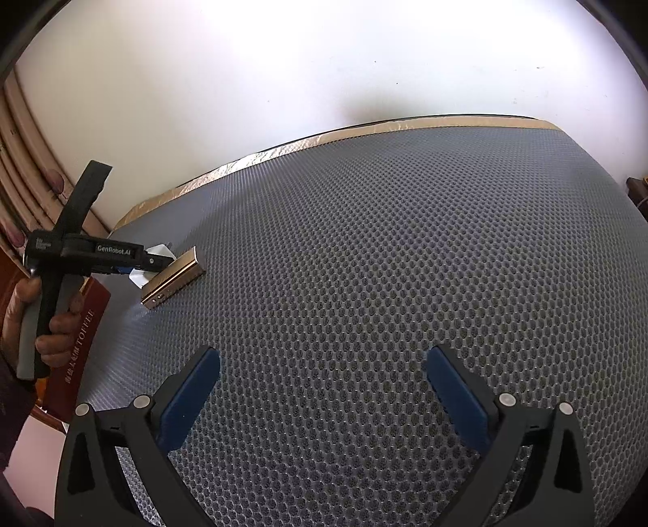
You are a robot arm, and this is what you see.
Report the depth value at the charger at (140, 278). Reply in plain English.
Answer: Approximately 9.9in.
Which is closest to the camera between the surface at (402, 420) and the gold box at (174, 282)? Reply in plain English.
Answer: The surface at (402, 420) is closest.
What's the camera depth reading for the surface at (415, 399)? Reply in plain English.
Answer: Around 4.8in.
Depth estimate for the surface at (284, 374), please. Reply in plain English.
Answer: I'd say 6.2in.
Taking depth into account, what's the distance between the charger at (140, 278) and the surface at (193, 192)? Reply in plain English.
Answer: It's about 9.7in.
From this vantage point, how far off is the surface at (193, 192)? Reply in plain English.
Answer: That's 16.9in.
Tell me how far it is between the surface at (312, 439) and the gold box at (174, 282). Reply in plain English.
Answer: ~8.6in
